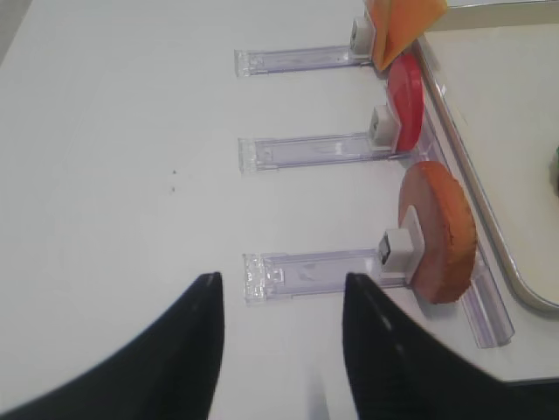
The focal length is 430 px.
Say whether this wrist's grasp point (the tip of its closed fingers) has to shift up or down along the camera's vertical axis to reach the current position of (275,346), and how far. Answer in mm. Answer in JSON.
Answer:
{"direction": "down", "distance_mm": 83}

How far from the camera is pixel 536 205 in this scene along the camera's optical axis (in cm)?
36.9

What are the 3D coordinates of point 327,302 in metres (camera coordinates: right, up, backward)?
(0.035, -0.084, -0.324)

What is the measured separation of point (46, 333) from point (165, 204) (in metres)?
0.132

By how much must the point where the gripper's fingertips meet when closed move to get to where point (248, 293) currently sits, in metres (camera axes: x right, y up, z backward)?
(-0.026, -0.051, -0.207)

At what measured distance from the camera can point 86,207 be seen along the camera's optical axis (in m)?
0.379

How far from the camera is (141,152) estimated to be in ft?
1.361

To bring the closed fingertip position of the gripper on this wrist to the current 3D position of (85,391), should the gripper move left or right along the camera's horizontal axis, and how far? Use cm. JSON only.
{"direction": "left", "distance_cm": 3.0}

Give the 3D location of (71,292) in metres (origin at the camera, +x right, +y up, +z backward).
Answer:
(-0.161, -0.078, -0.333)

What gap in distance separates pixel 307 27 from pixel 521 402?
517mm

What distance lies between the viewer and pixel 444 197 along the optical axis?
259 millimetres

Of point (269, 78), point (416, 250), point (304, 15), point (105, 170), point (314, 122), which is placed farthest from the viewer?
point (304, 15)

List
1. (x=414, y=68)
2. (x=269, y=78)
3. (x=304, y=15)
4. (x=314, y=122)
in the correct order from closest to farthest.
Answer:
(x=414, y=68)
(x=314, y=122)
(x=269, y=78)
(x=304, y=15)

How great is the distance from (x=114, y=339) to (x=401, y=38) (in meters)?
0.380

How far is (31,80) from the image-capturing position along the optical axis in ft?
1.576

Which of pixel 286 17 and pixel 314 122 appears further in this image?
pixel 286 17

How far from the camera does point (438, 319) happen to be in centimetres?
31.5

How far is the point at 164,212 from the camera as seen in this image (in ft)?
1.226

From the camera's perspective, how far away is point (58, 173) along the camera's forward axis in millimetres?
402

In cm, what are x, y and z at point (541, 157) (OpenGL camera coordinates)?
(24.0, 3.0, -39.7)

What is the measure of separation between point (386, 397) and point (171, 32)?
52.8cm

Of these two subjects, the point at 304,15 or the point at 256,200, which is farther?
the point at 304,15

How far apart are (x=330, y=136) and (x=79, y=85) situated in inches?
11.13

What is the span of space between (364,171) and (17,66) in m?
0.412

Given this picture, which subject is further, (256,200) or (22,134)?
(22,134)

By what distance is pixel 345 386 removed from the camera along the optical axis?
0.949 feet

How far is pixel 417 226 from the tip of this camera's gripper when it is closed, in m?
0.196
